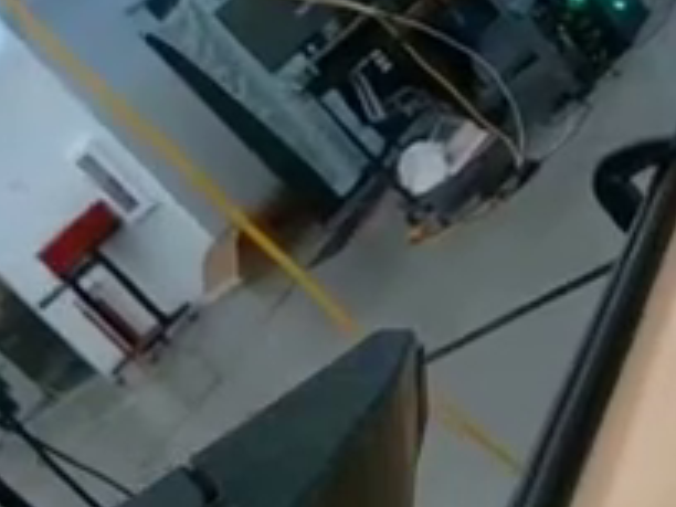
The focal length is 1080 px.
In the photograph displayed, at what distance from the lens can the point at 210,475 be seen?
0.078 metres

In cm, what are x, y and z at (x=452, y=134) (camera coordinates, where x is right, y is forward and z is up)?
(53.4, 489.6, 54.8)

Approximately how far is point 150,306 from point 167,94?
109.8 centimetres

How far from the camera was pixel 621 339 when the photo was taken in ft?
1.922

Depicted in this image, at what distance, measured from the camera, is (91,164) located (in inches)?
226.03

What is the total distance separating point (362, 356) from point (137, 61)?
5.752 meters

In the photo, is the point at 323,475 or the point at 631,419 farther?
the point at 631,419

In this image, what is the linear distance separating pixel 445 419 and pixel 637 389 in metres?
2.728

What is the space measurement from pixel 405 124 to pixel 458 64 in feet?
1.402

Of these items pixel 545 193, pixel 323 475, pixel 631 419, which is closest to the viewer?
pixel 323 475

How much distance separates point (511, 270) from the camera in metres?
3.795

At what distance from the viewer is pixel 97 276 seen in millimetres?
5800

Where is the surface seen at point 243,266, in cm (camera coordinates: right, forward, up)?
(-48.0, 600.7, -6.3)

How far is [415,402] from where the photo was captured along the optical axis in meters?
0.105

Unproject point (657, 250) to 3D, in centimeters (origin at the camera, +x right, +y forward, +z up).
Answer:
(19.9, 64.7, 0.2)

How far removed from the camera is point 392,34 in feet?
16.258

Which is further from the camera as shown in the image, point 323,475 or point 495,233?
point 495,233

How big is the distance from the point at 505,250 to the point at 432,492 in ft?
4.384

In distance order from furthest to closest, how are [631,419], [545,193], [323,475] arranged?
[545,193], [631,419], [323,475]

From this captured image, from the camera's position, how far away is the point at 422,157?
4.952 meters

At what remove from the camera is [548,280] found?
3.471 metres

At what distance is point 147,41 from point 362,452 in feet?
18.896
